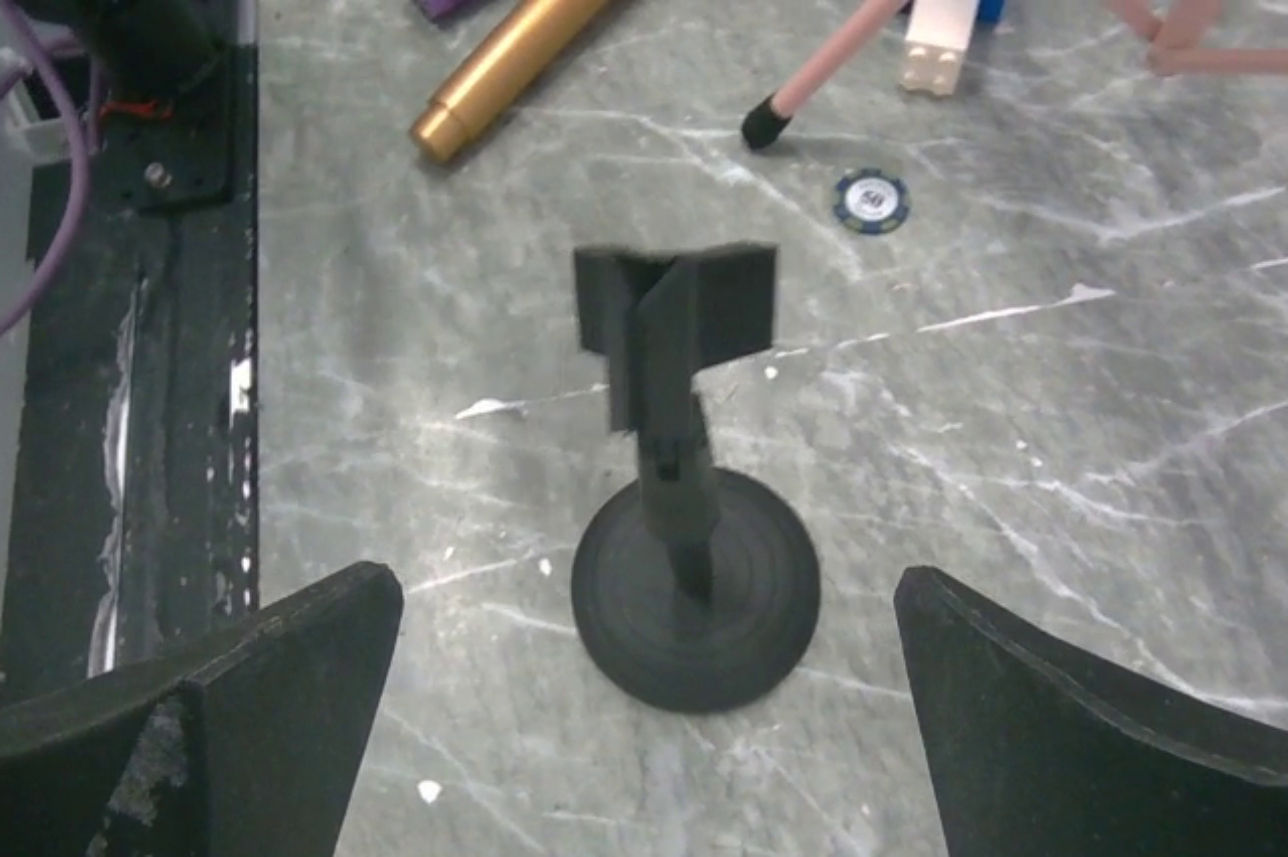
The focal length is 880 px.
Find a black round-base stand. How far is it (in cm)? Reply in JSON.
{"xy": [691, 652], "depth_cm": 36.9}
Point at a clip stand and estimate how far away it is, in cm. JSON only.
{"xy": [697, 584], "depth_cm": 36.5}
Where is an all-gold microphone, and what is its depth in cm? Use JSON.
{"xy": [471, 89], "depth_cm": 46.7}
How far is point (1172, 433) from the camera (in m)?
0.404
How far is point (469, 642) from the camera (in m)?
0.389
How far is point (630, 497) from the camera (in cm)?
39.7
